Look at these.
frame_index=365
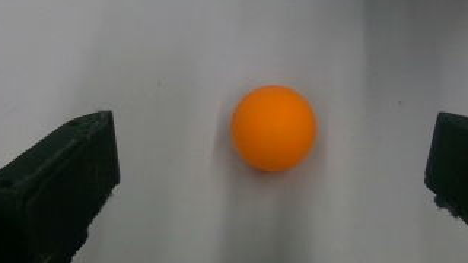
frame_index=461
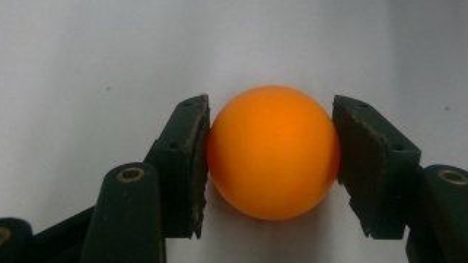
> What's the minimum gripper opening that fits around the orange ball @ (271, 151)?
3 cm
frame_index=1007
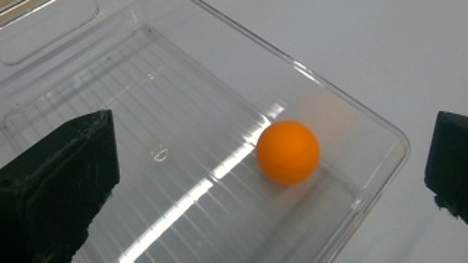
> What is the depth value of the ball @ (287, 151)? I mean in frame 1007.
18 cm
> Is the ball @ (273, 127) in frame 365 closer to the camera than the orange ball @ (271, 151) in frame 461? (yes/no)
No
